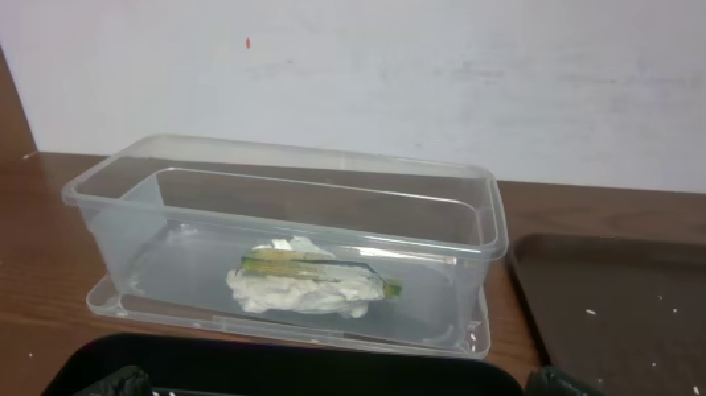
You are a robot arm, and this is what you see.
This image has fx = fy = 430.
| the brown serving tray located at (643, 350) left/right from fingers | Right: 9.1 inches. |
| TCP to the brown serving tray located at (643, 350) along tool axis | 7.2 inches. |
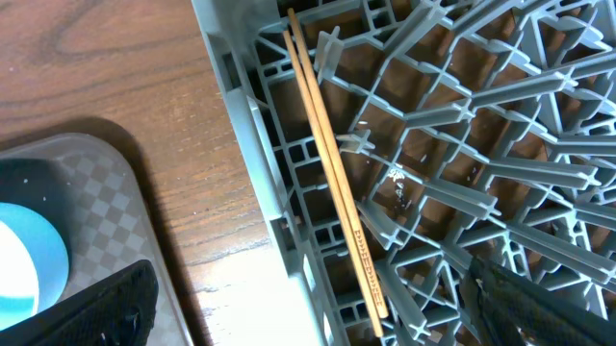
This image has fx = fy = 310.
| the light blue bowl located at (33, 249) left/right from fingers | Left: 7.5 inches. |
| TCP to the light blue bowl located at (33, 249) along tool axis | 4.0 inches. |
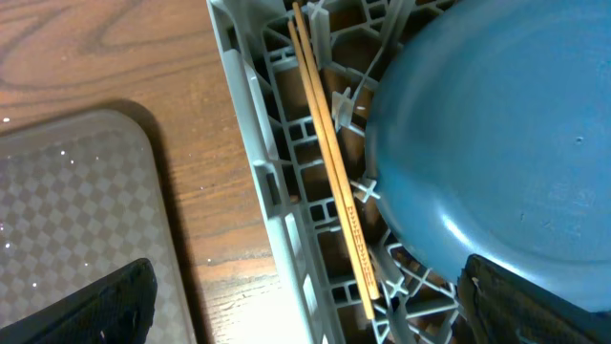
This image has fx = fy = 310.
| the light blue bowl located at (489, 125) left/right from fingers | Right: 3.7 inches. |
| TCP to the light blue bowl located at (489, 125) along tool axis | 3.2 inches. |
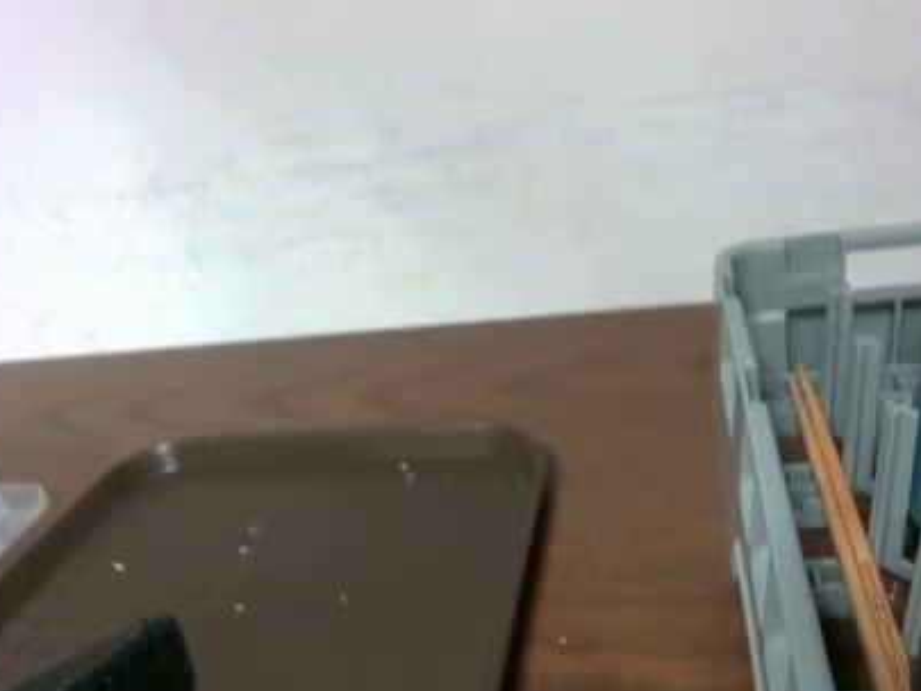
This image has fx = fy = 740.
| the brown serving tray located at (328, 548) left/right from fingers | Left: 4.6 inches. |
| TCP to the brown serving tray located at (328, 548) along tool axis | 10.3 inches. |
